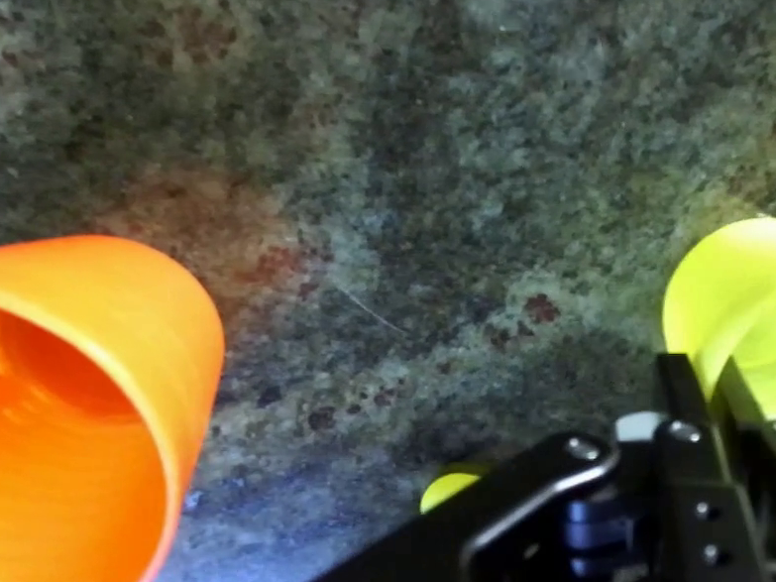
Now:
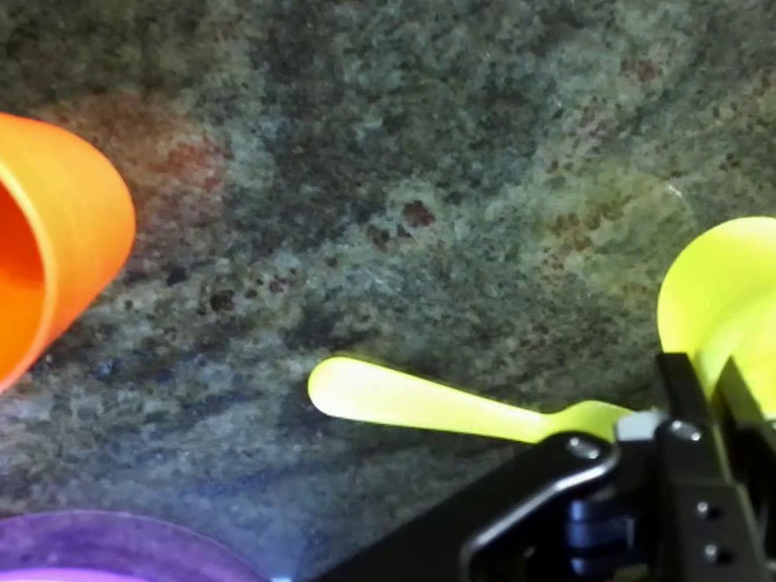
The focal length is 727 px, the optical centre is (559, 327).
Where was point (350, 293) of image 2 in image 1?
[464, 401]
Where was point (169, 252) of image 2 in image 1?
[261, 369]
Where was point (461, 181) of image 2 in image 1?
[590, 269]
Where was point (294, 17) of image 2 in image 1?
[402, 94]
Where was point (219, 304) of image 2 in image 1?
[318, 423]
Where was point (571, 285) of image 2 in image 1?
hidden
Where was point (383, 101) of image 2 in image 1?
[503, 185]
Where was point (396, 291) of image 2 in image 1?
[516, 395]
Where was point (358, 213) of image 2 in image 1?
[474, 312]
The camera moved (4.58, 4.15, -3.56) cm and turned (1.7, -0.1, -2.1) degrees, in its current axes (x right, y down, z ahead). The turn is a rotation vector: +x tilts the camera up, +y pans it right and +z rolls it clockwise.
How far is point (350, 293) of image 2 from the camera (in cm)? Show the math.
In image 1: (464, 401)
Lens distortion: small
Without the rotation = (464, 401) rotated by (-1.7, 0.1, 2.1) degrees = (462, 419)
Shift in y = 419 - 293 = 126 px
Pixels from centre = 419 - 327 = 92 px
Depth = (focal length * move down - pixels from centre * move ahead) / shift = (727 * 4.15 - 92 * (-3.56)) / 126 = (3017.05 - (-327.52)) / 126 = 3344.57 / 126 = 26.5 cm
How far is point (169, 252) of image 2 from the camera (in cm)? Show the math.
In image 1: (261, 369)
Lens distortion: small
Without the rotation = (261, 369) rotated by (-1.7, 0.1, 2.1) degrees = (260, 380)
Shift in y = 380 - 252 = 128 px
Pixels from centre = 380 - 327 = 53 px
Depth = (focal length * move down - pixels from centre * move ahead) / shift = (727 * 4.15 - 53 * (-3.56)) / 128 = (3017.05 - (-188.68)) / 128 = 3205.73 / 128 = 25.0 cm
